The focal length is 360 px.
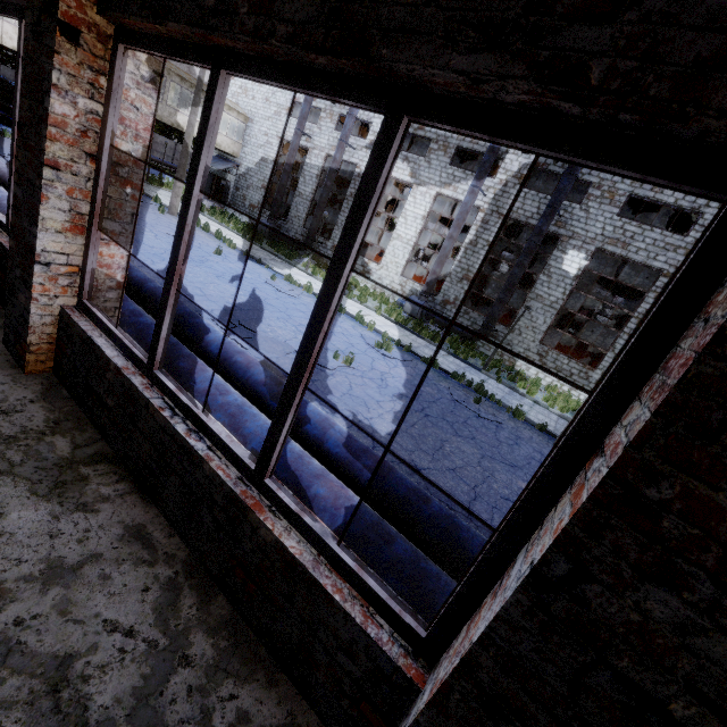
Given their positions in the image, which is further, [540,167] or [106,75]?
[540,167]

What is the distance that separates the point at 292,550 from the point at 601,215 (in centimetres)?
2057

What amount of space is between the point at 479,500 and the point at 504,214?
56.3 feet

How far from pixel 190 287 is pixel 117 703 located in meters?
10.7

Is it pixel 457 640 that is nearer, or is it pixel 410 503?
pixel 457 640

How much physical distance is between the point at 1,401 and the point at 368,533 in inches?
126

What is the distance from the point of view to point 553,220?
18062 mm

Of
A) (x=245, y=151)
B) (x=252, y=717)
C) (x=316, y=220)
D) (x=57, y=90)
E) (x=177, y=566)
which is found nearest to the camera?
(x=252, y=717)

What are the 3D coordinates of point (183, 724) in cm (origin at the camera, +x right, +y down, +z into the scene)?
(-84, 169, 170)

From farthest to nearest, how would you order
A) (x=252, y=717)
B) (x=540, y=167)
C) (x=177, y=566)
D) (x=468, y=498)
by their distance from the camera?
(x=540, y=167) > (x=468, y=498) > (x=177, y=566) > (x=252, y=717)

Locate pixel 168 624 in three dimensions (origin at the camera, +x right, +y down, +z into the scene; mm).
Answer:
(-1087, 1454, 2027)

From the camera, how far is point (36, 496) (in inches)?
93.1

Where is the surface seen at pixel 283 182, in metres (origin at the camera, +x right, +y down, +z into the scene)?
(-5.65, -12.78, 25.64)

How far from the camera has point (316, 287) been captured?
59.5 ft

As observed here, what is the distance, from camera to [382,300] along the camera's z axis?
21875 mm

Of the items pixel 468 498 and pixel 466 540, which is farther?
pixel 468 498

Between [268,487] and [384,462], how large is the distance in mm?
2201

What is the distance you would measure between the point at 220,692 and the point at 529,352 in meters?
19.8

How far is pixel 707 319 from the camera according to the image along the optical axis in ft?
3.16

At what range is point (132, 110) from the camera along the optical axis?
294cm

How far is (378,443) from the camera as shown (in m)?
7.08

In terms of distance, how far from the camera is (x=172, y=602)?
213cm

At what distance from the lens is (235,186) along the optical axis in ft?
98.2
